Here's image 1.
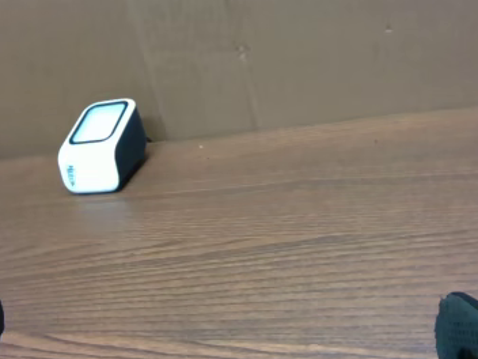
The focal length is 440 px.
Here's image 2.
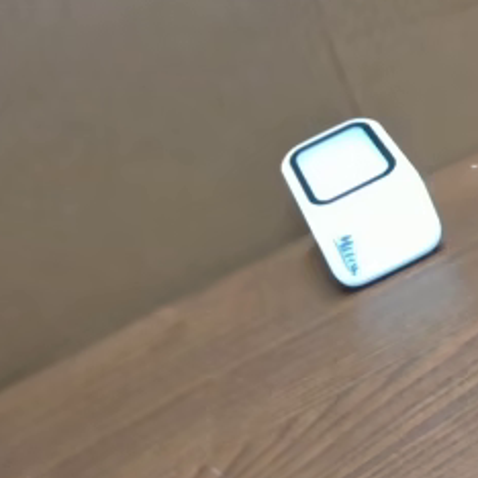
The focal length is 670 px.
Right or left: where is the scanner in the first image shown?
Left.
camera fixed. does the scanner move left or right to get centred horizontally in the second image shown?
Left.
